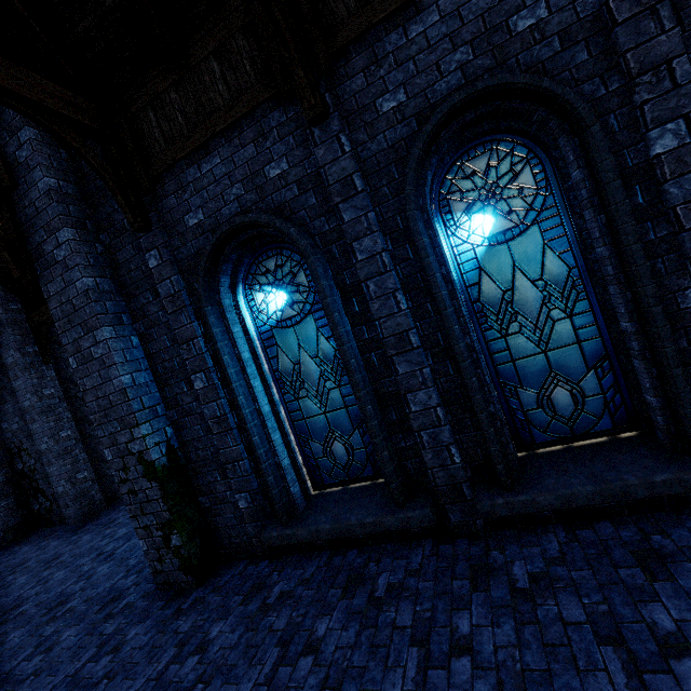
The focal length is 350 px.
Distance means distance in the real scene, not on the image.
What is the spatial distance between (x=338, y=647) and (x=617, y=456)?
3457mm

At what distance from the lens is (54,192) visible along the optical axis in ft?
16.7

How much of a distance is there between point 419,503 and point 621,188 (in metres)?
3.83

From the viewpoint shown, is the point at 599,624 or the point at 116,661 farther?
the point at 116,661

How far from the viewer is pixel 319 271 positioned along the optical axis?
4.14 m

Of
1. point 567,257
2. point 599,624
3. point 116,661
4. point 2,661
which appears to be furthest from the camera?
point 2,661

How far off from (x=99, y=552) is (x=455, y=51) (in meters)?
11.5

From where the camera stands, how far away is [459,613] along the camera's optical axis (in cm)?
327

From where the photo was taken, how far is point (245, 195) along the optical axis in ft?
15.1

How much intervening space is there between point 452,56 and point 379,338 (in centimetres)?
308

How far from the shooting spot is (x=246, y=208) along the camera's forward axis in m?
4.62

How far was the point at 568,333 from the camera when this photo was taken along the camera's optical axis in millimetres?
3971

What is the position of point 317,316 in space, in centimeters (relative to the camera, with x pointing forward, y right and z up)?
(494, -39, 41)

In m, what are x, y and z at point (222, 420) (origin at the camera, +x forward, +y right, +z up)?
(5.17, -1.83, -1.12)

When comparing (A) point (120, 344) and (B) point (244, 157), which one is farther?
(A) point (120, 344)

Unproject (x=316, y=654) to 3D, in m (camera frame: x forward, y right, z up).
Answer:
(3.38, -0.28, -3.02)

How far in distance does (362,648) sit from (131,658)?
10.2 feet

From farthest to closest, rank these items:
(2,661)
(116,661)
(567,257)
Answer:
(2,661) > (116,661) > (567,257)

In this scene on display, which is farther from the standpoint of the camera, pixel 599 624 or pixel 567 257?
pixel 567 257

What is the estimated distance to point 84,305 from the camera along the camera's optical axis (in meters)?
5.14

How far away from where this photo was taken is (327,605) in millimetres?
3963

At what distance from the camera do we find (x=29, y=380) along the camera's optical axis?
1100 centimetres

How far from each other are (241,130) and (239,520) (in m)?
5.65
